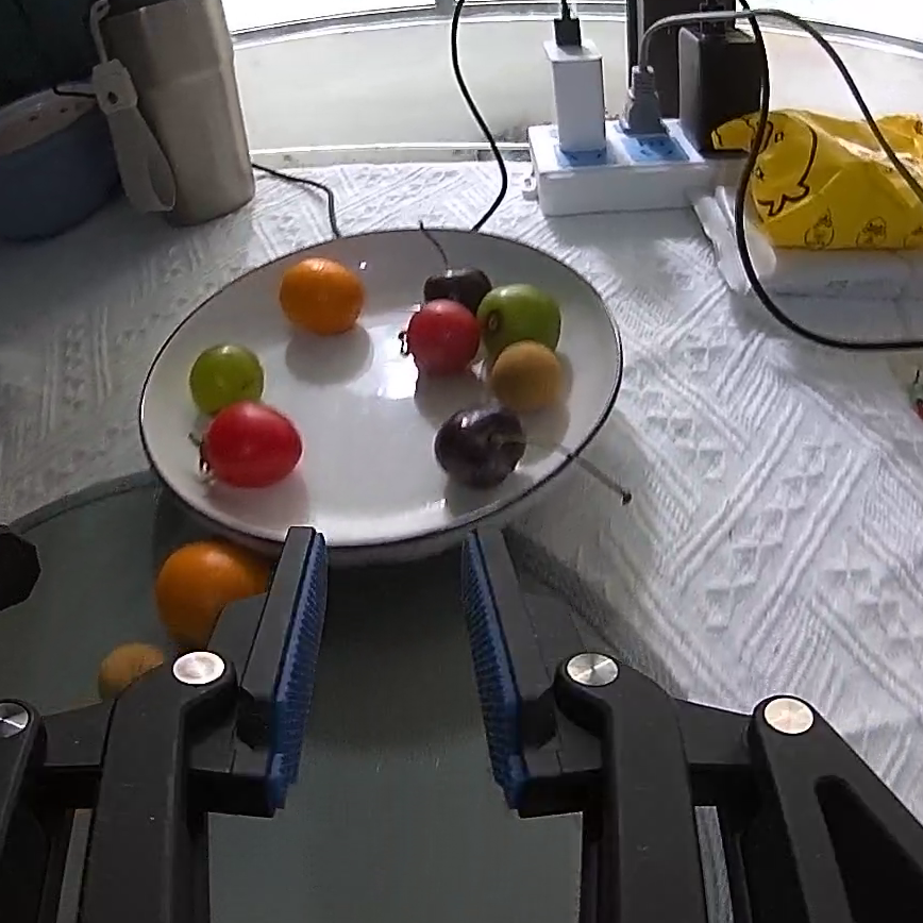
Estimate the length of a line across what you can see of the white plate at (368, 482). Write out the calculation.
Real size ≈ 16.9 cm
Edge pixels: (142, 434), (621, 358)
Apparent size = √((621 − 142)² + (434 − 358)²) = 485 px
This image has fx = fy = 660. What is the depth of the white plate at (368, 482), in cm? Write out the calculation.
Distance from the camera = focal length × real size ÷ apparent size = 660 × 16.9 ÷ 485 = 23.0 cm
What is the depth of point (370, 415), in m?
0.248
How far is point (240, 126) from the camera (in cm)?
39.0
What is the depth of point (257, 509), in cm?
21.4
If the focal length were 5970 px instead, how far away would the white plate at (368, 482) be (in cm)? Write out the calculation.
Distance from the camera = focal length × real size ÷ apparent size = 5970 × 16.9 ÷ 485 = 208.0 cm
